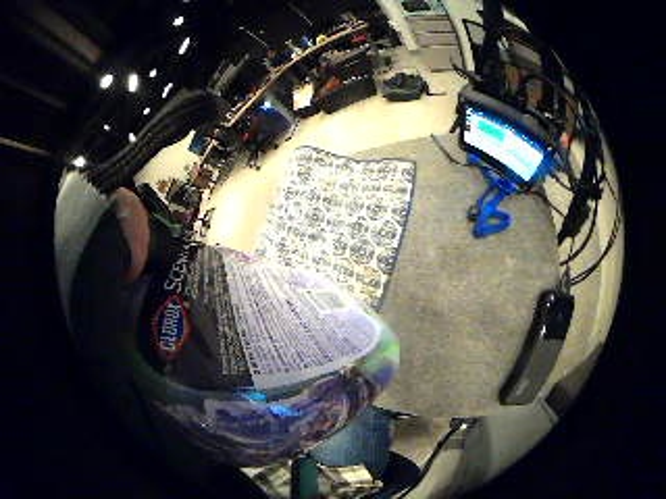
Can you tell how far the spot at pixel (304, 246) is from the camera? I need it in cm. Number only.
26.5
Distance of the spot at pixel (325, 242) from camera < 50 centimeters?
yes
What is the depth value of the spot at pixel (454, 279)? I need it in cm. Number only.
15.9
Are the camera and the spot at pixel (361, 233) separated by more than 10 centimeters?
yes
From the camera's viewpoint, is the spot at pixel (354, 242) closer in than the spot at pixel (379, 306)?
no
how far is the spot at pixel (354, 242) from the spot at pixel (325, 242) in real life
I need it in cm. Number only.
5.0
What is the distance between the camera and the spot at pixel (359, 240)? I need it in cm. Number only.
23.0
